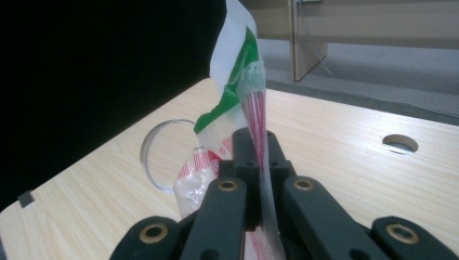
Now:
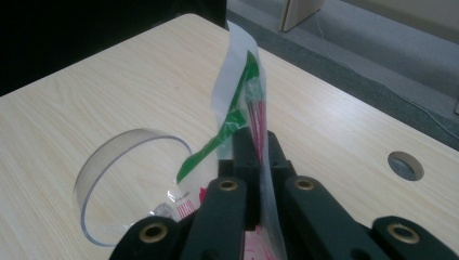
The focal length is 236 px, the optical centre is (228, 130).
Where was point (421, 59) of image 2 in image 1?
[441, 72]
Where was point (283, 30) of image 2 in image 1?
[296, 80]
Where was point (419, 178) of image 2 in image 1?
[415, 151]
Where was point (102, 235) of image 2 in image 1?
hidden
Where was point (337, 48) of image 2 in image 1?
[350, 82]
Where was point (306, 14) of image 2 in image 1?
[314, 62]
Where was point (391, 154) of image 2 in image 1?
[385, 138]
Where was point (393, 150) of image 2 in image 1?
[388, 135]
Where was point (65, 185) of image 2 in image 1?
[129, 204]
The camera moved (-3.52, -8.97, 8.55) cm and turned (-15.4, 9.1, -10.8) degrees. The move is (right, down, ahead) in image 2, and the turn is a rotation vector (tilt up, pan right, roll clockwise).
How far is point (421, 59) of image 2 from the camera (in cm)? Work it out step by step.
In image 1: (441, 72)
Lens distortion: small
Corrected for the turn = (441, 72) rotated by (15.4, -9.1, 10.8) degrees = (406, 49)
Shift in x = 406 - 421 = -15 px
Pixels from centre = 406 - 228 = 178 px
Depth = (focal length * move right - pixels from centre * move ahead) / shift = (236 * (-3.52) - 178 * 8.55) / (-15) = (-830.72 - 1521.9) / (-15) = -2352.62 / (-15) = 156.8 cm
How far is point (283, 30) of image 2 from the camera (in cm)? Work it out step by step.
In image 1: (296, 80)
Lens distortion: small
Corrected for the turn = (296, 80) rotated by (15.4, -9.1, 10.8) degrees = (276, 23)
Shift in x = 276 - 283 = -7 px, too small to triangulate
Depth by eye ~ 164.6 cm
